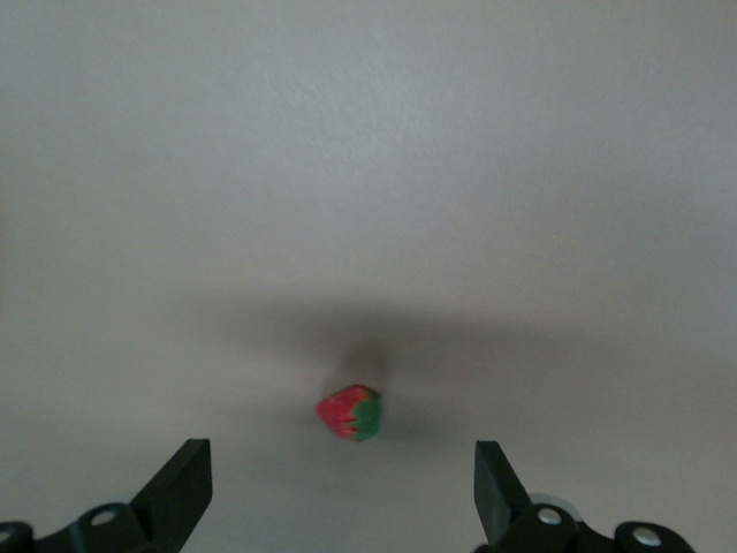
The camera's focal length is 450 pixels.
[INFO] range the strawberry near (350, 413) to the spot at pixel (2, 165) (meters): 0.24
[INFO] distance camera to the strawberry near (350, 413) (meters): 0.26
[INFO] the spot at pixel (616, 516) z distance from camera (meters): 0.29
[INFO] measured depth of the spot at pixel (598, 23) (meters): 0.24
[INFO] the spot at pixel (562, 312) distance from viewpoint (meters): 0.27
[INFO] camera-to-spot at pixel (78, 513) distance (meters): 0.28
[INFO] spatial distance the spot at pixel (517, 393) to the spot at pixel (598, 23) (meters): 0.22
